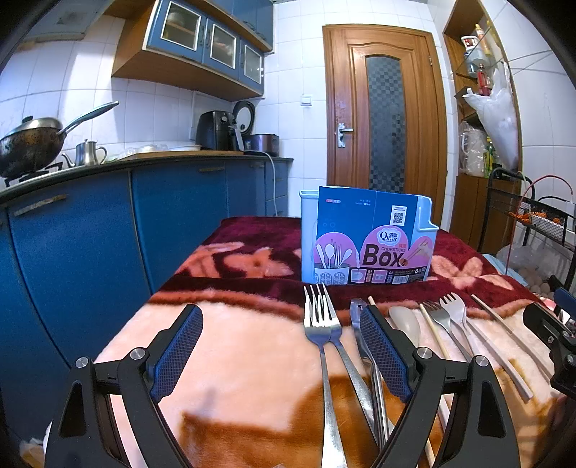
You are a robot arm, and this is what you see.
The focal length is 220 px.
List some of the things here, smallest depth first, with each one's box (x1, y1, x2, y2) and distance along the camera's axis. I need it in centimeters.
- silver table knife: [350, 298, 394, 451]; 11.3 cm
- silver metal fork: [322, 283, 377, 440]; 12.5 cm
- spoon: [388, 306, 420, 347]; 18.6 cm
- silver metal fork: [423, 301, 472, 362]; 18.7 cm
- blue chopsticks box: [302, 186, 438, 284]; 24.3 cm
- black air fryer: [195, 111, 244, 151]; 106.7 cm
- wooden door: [323, 25, 447, 225]; 123.5 cm

